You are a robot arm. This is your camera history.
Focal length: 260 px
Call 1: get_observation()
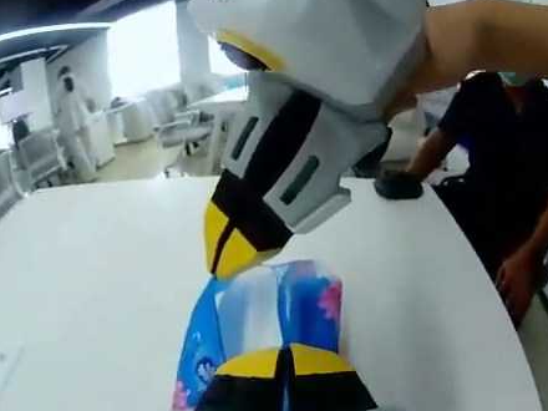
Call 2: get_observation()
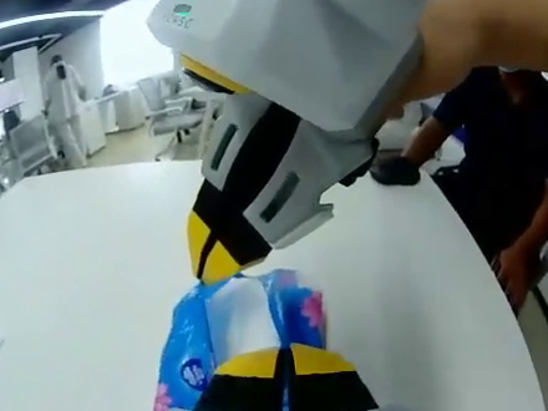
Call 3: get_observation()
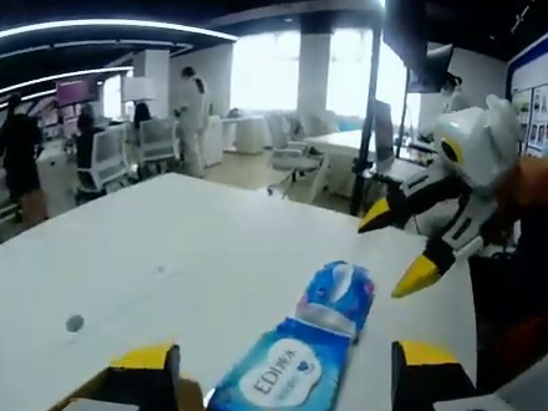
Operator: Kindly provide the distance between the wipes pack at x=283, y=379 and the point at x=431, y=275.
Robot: 0.19 metres
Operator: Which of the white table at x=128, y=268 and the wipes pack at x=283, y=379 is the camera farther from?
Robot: the white table
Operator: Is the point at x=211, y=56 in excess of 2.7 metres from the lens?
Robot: yes
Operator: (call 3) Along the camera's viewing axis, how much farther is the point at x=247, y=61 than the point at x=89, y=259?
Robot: 4.42 metres
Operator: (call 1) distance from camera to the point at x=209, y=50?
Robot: 3.90 metres
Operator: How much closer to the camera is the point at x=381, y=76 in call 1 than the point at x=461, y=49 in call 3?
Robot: 3.10 metres
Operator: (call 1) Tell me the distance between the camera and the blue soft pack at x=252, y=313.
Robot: 0.15 metres
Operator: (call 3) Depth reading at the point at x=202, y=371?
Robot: 0.28 metres
